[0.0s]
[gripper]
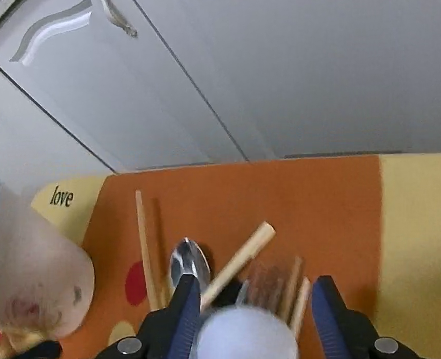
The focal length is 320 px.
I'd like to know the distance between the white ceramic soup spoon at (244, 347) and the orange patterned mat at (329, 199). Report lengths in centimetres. I get 10 centimetres.
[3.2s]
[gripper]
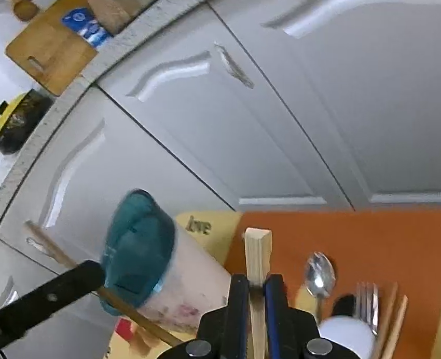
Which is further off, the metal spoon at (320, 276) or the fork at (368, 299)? The metal spoon, it's more distant.
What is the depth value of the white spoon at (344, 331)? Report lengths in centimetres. Roughly 23 centimetres.
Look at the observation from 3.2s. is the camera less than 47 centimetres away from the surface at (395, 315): yep
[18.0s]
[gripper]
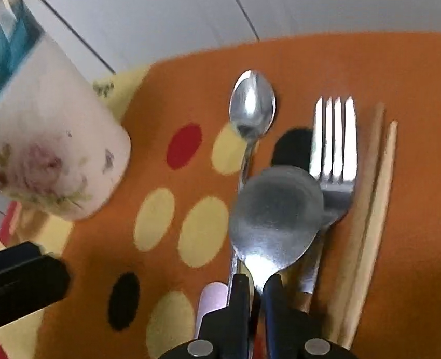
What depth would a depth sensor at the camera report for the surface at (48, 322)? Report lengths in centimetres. Maybe 20 centimetres.
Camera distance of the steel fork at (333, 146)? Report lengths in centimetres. The steel fork at (333, 146) sits about 15 centimetres away.
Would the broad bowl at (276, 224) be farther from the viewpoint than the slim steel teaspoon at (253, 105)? nope
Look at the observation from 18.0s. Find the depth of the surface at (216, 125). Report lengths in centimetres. Its depth is about 21 centimetres.
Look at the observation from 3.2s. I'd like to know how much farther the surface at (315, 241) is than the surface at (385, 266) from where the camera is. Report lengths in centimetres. The surface at (315, 241) is 7 centimetres farther back.
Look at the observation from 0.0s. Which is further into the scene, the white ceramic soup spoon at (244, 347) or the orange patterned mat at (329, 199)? The orange patterned mat is farther.
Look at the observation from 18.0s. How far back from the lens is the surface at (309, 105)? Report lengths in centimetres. Close to 18 centimetres.
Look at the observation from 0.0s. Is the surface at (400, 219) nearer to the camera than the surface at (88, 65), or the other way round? Closer: the surface at (400, 219)
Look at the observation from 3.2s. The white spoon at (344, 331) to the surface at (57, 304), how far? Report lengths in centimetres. That's roughly 21 centimetres.
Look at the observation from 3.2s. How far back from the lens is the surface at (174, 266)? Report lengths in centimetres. 27 centimetres or so.
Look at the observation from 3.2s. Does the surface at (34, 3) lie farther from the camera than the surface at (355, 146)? yep
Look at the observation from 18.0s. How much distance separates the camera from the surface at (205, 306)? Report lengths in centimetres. Roughly 15 centimetres.
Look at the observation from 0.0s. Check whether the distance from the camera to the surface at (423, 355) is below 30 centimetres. yep
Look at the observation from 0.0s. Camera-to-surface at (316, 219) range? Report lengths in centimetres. Looks like 19 centimetres.
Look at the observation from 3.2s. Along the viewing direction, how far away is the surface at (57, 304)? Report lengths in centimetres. The camera is 16 centimetres from the surface at (57, 304).
